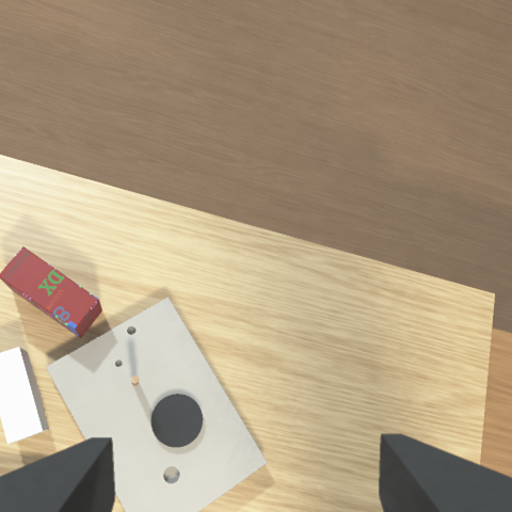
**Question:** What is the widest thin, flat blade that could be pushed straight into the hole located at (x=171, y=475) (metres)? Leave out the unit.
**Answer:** 0.014

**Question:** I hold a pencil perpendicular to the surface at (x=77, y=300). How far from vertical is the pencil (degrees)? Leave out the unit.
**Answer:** 0

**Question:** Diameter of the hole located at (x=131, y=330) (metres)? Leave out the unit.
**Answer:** 0.008

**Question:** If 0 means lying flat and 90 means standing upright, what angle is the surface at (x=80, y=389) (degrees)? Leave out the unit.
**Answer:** 0

